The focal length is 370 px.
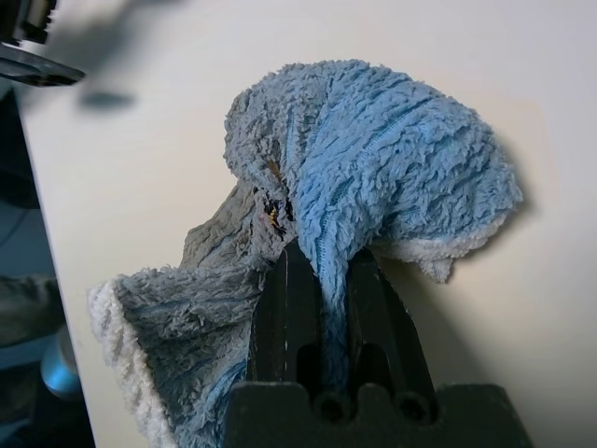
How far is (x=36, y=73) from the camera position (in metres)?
0.242

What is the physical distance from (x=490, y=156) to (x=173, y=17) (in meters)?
0.227

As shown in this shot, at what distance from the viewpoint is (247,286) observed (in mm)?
124

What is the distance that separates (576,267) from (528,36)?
7.8cm

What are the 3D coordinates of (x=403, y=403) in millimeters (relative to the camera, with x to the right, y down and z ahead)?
(19, 31, 63)

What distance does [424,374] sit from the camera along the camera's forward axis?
0.074 m

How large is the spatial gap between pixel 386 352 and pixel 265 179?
0.071m

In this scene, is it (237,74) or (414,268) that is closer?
(414,268)

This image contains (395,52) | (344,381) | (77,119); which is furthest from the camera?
(77,119)

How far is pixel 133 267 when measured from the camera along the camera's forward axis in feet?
0.627

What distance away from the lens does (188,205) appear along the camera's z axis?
7.19 inches

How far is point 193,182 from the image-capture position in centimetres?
18.6

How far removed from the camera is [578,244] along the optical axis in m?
0.101

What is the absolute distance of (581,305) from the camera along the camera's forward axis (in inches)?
3.84

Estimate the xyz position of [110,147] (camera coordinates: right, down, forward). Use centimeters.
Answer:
(-11.9, -5.0, 23.7)

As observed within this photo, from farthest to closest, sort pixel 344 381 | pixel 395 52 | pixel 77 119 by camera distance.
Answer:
pixel 77 119 → pixel 395 52 → pixel 344 381

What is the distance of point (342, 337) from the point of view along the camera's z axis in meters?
0.092

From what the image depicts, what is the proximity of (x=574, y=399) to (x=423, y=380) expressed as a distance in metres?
0.055

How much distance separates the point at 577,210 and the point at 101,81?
0.977ft

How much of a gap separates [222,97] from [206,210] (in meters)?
0.063

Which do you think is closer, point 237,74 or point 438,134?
point 438,134

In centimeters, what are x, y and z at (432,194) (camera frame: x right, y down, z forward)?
(4.0, -0.9, 10.6)

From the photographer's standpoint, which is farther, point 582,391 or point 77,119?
point 77,119
